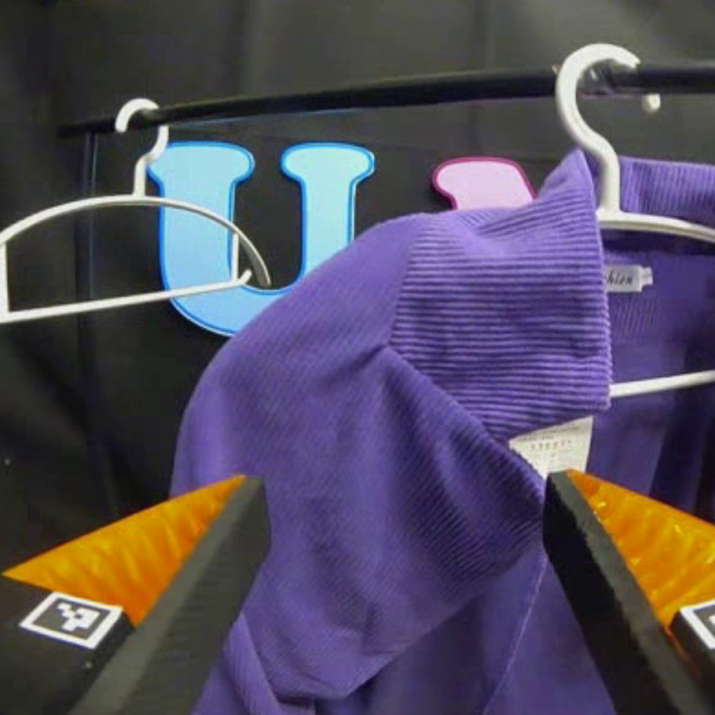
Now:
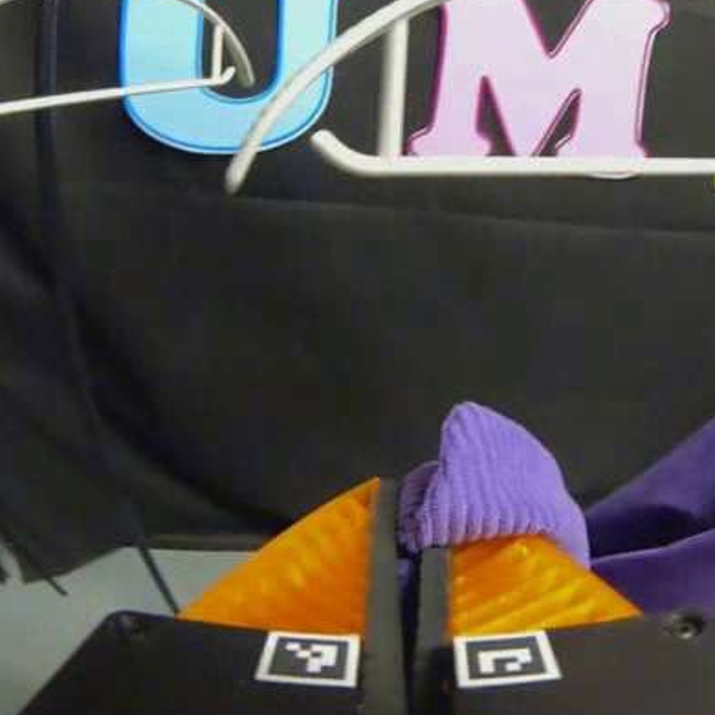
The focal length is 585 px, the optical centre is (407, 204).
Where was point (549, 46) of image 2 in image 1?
hidden
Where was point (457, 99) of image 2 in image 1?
hidden
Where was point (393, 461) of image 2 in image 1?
hidden
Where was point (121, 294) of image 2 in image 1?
[160, 452]
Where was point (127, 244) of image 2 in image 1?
[165, 409]
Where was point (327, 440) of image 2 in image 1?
hidden
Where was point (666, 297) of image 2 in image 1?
hidden
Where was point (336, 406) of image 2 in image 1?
hidden
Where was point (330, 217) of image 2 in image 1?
hidden
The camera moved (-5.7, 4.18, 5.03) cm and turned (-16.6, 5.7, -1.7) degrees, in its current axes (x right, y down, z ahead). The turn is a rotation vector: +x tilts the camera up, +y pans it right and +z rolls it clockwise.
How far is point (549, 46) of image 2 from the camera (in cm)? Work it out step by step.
Match in image 1: hidden, so can't triangulate
Depth by eye: about 74.5 cm
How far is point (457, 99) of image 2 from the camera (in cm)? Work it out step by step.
Match in image 1: hidden, so can't triangulate
Depth by eye: about 75.7 cm
